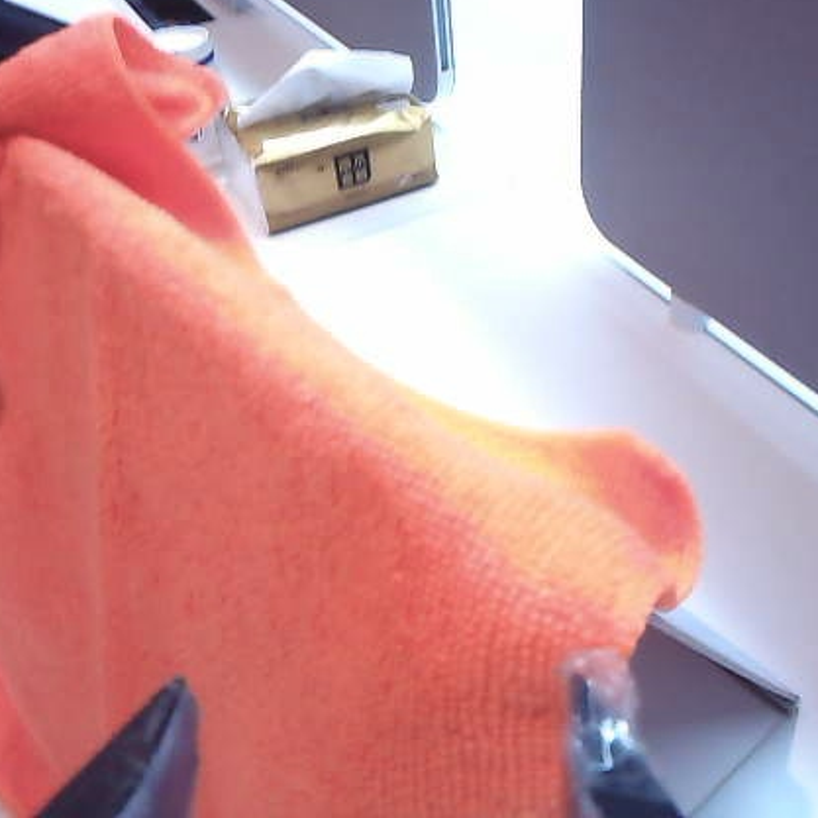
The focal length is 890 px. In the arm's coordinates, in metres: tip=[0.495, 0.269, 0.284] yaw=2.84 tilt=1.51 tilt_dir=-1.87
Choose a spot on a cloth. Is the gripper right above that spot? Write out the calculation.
Cloth: at (279, 524)
Where the gripper would land: below the image
Offset right in the image ≈ -0.028 m
Offset up in the image ≈ 0.061 m
Image right, in the arm's axes = (cos(yaw), sin(yaw)) = (cos(2.84), sin(2.84)) = (-0.955, 0.297)
Image up, in the arm's axes = (-sin(yaw), cos(yaw)) = (-0.297, -0.955)
Move = offset right · image right + offset up · image up = -0.028 · (-0.955, 0.297) + 0.061 · (-0.297, -0.955) = (0.009, -0.067) m
Goal = tip + move = (0.495, 0.269) + (0.009, -0.067) = (0.504, 0.202) m
Distance to move = √(0.009² + (-0.067)²) = 0.068 m
Lined up (within 0.02 m)? 0.068 ≥ 0.02, so no
